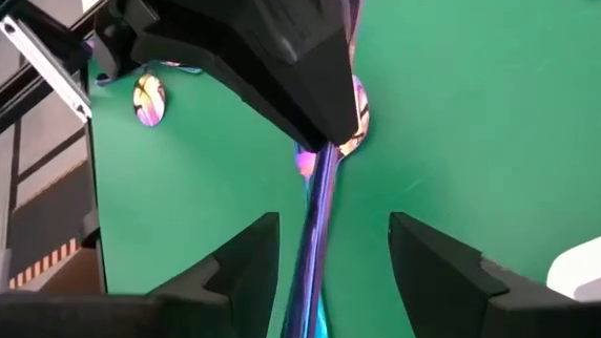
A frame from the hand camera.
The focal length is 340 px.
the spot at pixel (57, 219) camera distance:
1.790 metres
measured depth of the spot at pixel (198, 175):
0.323 metres
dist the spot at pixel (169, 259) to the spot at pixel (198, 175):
0.079 metres
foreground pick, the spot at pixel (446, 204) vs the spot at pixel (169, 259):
the spot at pixel (446, 204)
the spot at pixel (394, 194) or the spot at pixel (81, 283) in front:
the spot at pixel (394, 194)
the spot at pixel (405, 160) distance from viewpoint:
0.245 metres
